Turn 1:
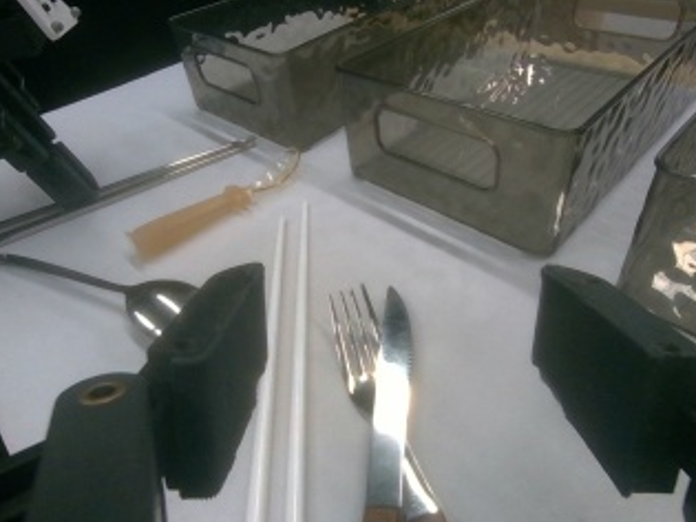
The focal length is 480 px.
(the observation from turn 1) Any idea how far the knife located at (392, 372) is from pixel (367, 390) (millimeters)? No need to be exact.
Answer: 13 millimetres
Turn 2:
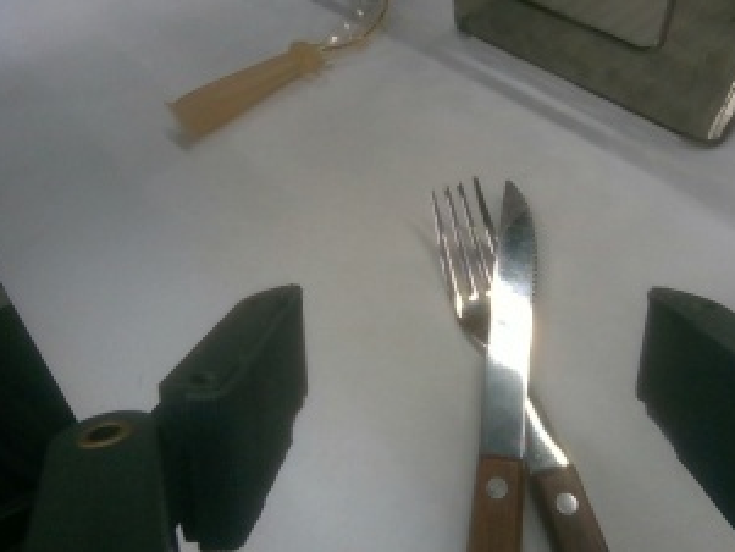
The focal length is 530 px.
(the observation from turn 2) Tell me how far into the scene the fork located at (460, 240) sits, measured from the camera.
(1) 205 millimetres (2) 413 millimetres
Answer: 1
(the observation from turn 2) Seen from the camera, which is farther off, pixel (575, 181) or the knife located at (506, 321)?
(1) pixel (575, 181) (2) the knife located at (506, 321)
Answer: 1
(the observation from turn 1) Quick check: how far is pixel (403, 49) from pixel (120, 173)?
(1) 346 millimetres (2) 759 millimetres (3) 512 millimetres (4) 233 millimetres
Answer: 4
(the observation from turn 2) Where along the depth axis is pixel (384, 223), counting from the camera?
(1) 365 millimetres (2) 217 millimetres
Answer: 2
